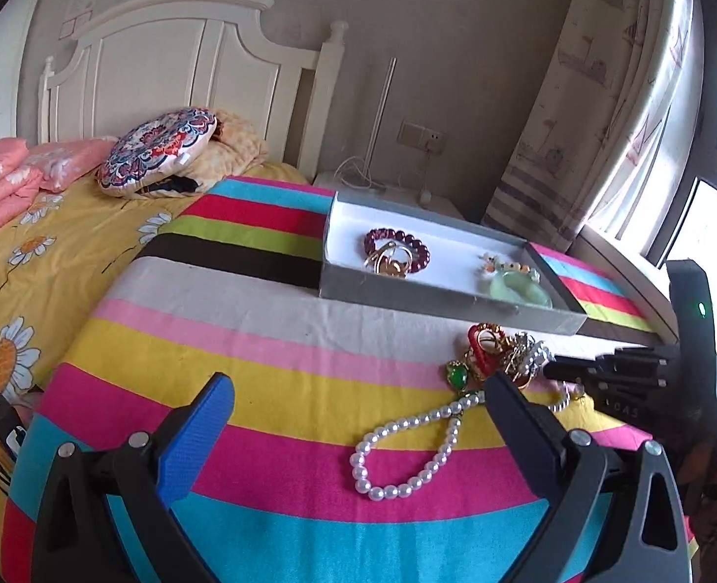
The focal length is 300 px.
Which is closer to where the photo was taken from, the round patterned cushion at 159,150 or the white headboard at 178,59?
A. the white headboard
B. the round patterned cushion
B
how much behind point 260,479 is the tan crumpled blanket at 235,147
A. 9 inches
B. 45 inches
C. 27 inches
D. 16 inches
C
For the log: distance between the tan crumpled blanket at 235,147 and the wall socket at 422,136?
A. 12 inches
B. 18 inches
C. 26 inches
C
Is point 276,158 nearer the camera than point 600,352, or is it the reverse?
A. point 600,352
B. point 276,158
A
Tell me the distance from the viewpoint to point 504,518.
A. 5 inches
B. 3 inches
A
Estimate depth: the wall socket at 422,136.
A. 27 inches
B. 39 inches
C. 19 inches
B
